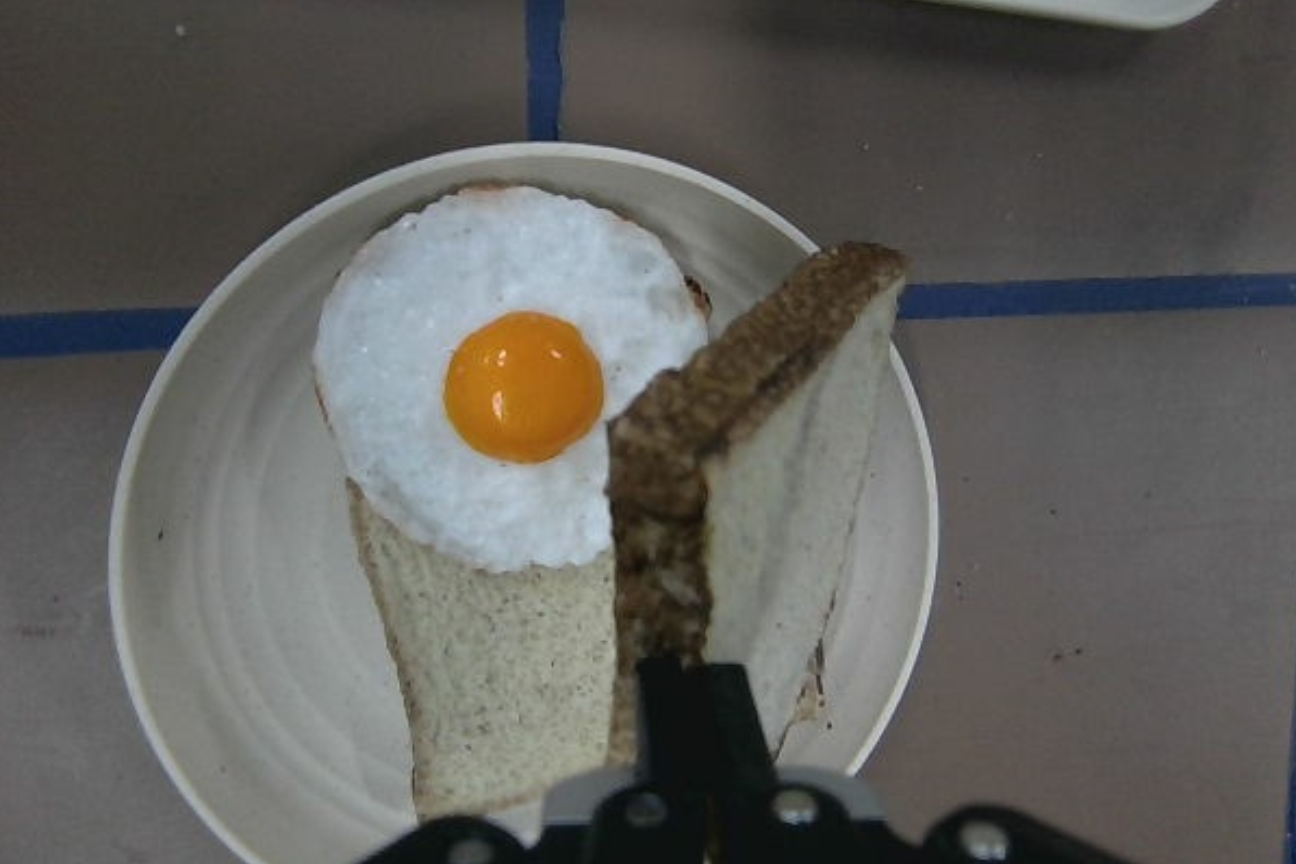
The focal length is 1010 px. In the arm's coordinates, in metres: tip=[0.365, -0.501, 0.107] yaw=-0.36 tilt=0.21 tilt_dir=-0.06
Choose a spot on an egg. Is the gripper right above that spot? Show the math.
Egg: pixel (515, 376)
Going straight down, the gripper lands at: (594, 583)
Gap right in the picture ≈ -0.018 m
Gap up in the picture ≈ 0.052 m
Picture right, in the arm's axes = (cos(yaw), sin(yaw)) = (cos(-0.36), sin(-0.36)) = (0.936, -0.352)
Picture up, in the arm's axes = (-sin(yaw), cos(yaw)) = (0.352, 0.936)
Move = gap right × picture right + gap up × picture up = -0.018 × (0.936, -0.352) + 0.052 × (0.352, 0.936) = (0.001, 0.055) m
Goal = tip + move = (0.365, -0.501) + (0.001, 0.055) = (0.366, -0.446) m
Length of the move = √(0.001² + 0.055²) = 0.055 m
Lined up (within 0.02 m)? 0.055 ≥ 0.02, so no
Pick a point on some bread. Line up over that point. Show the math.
Bread: pixel (784, 450)
Going straight down, the gripper lands at: (594, 583)
Gap right in the picture ≈ 0.019 m
Gap up in the picture ≈ 0.043 m
Picture right, in the arm's axes = (cos(yaw), sin(yaw)) = (cos(-0.36), sin(-0.36)) = (0.936, -0.352)
Picture up, in the arm's axes = (-sin(yaw), cos(yaw)) = (0.352, 0.936)
Move = gap right × picture right + gap up × picture up = 0.019 × (0.936, -0.352) + 0.043 × (0.352, 0.936) = (0.033, 0.034) m
Goal = tip + move = (0.365, -0.501) + (0.033, 0.034) = (0.398, -0.467) m
Length of the move = √(0.033² + 0.034²) = 0.047 m
Already lined up (within 0.02 m)? 0.047 ≥ 0.02, so no
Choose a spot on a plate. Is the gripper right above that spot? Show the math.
Plate: pixel (200, 580)
Going straight down, the gripper lands at: (594, 583)
Gap right in the picture ≈ -0.091 m
Gap up in the picture ≈ 0.004 m
Picture right, in the arm's axes = (cos(yaw), sin(yaw)) = (cos(-0.36), sin(-0.36)) = (0.936, -0.352)
Picture up, in the arm's axes = (-sin(yaw), cos(yaw)) = (0.352, 0.936)
Move = gap right × picture right + gap up × picture up = -0.091 × (0.936, -0.352) + 0.004 × (0.352, 0.936) = (-0.084, 0.036) m
Goal = tip + move = (0.365, -0.501) + (-0.084, 0.036) = (0.281, -0.465) m
Length of the move = √((-0.084)² + 0.036²) = 0.091 m
Lined up (within 0.02 m)? 0.091 ≥ 0.02, so no
